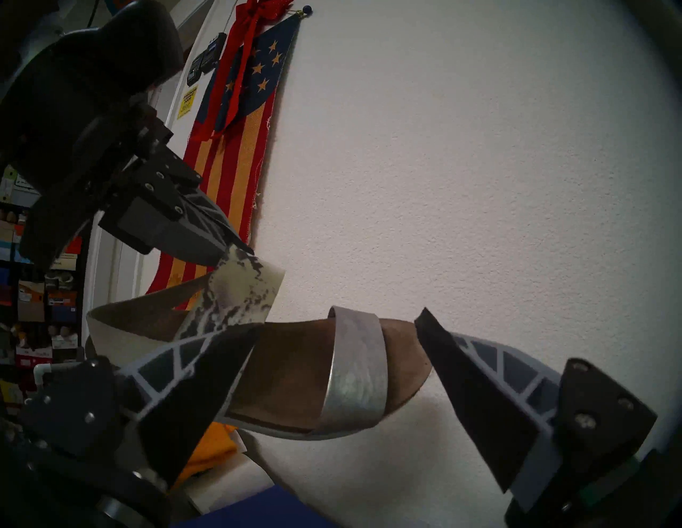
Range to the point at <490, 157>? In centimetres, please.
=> About 27.1 centimetres from the camera.
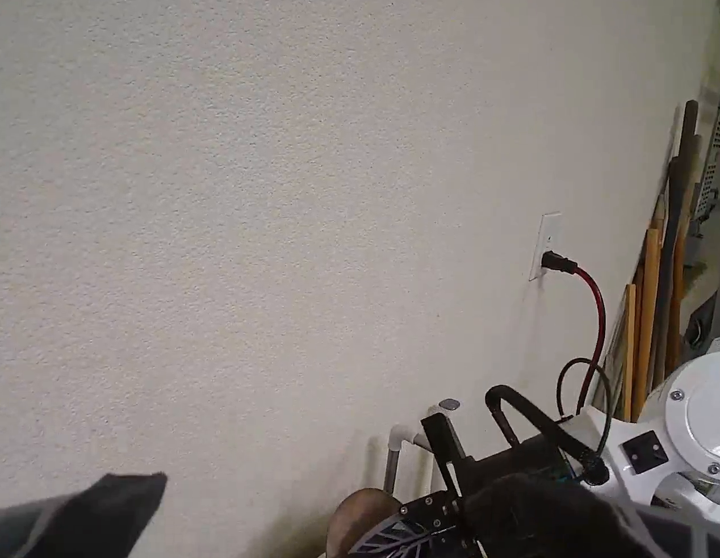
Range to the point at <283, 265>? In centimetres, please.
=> About 47.2 centimetres from the camera.
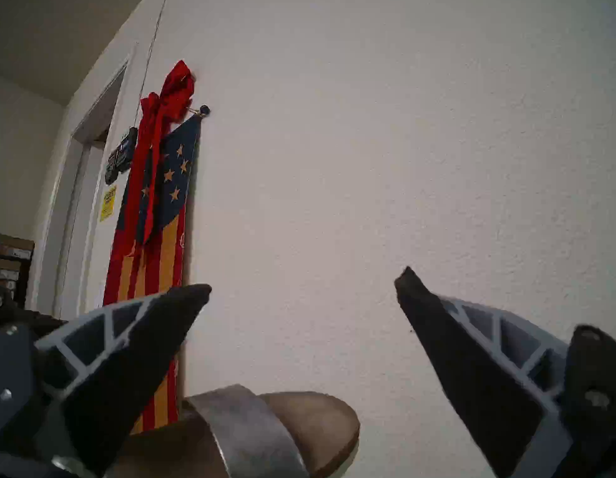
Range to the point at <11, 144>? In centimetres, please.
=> About 177.6 centimetres from the camera.
